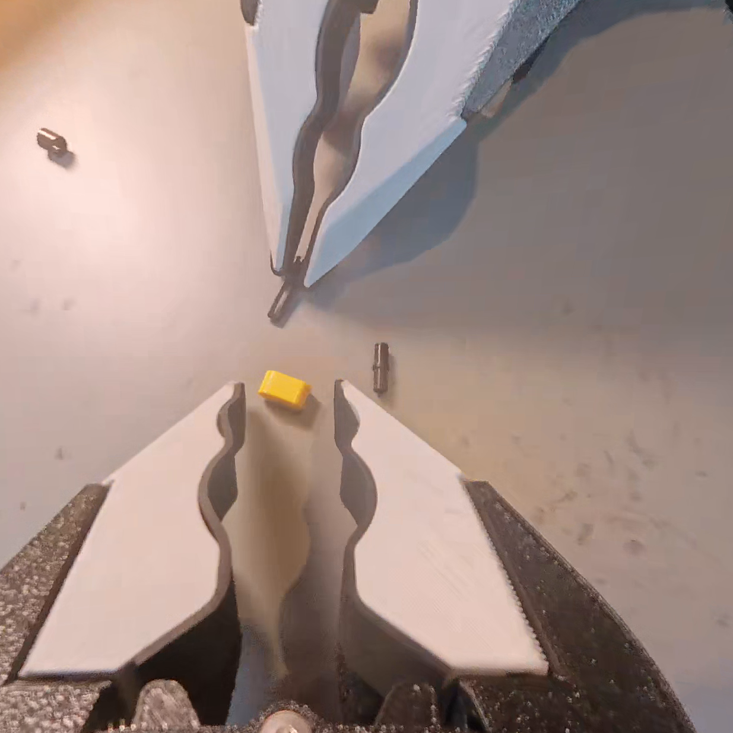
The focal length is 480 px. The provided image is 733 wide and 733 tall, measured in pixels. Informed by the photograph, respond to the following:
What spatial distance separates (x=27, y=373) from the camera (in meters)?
0.15

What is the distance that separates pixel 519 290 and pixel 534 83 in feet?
0.29

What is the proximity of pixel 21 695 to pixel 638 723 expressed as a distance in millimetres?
76

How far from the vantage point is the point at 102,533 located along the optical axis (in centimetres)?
7.4

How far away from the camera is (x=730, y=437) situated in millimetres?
164

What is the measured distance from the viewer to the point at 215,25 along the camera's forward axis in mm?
213

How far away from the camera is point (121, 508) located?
0.08m

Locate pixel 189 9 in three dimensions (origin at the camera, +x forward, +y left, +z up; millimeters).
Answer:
(215, 76, 145)

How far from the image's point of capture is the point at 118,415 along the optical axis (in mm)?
149

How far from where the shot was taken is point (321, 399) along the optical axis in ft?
0.52

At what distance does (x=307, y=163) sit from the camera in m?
0.15

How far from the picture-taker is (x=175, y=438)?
101 millimetres

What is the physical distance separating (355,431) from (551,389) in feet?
0.26

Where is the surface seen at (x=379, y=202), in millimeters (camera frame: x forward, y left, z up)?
(150, -2, 46)

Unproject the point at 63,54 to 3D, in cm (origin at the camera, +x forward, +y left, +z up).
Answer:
(20.2, 12.6, 12.6)
